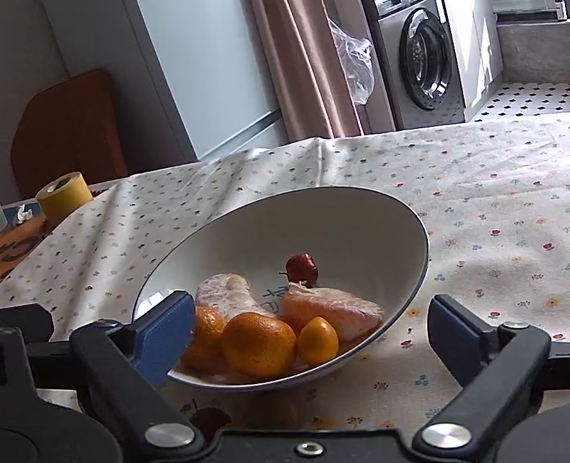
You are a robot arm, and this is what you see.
Input: From the camera, how far is point (x=88, y=175)?
Output: 116.5 centimetres
Input: What's the camera's distance to point (x=131, y=148)?
Output: 127.2 centimetres
Input: distance between point (x=88, y=175) and point (x=131, y=148)?
Output: 16.4 centimetres
Input: Tell me the distance between the camera and point (x=224, y=108).
Output: 118.6 centimetres
Input: Give me the depth of point (x=493, y=241).
Output: 31.5 centimetres
